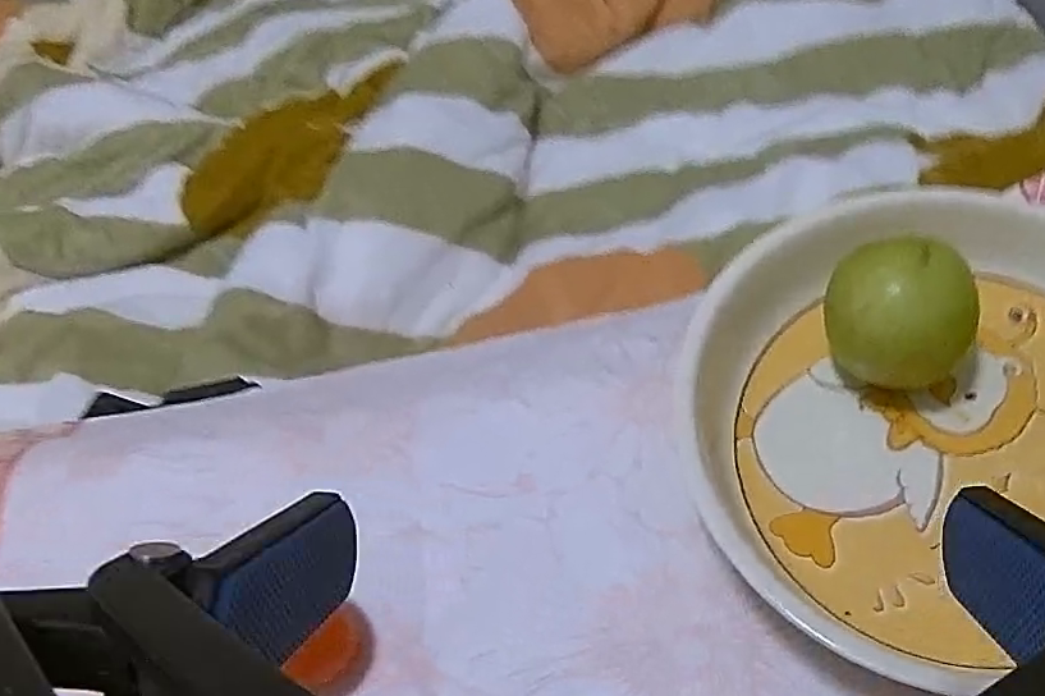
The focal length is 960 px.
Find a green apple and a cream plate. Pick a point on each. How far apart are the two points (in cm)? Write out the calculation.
Green apple: pixel (903, 297), depth ~ 29.9 cm
Cream plate: pixel (825, 488), depth ~ 29.9 cm
Difference across the image ~ 6.6 cm
Depth difference = 29.9 - 29.9 = 0.0 cm
Total distance = sqrt(difference across the image**2 + depth difference**2) = sqrt(6.6**2 + 0.0**2) = 6.6 cm
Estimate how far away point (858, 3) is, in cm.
85.2
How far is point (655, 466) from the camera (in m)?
0.31
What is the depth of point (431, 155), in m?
0.66
